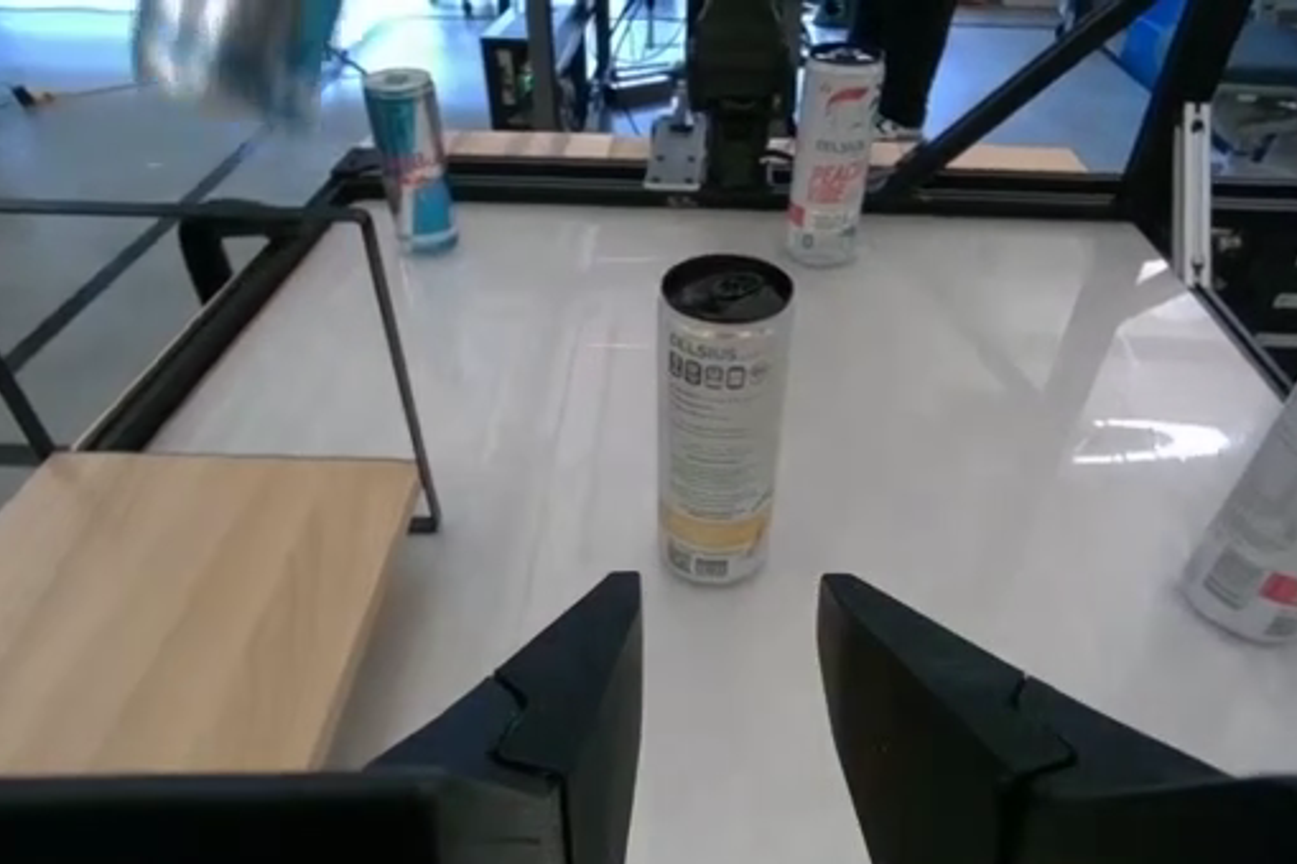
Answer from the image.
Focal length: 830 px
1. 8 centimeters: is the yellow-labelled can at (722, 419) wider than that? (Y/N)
N.
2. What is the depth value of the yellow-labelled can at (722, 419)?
Around 34.7 centimeters.
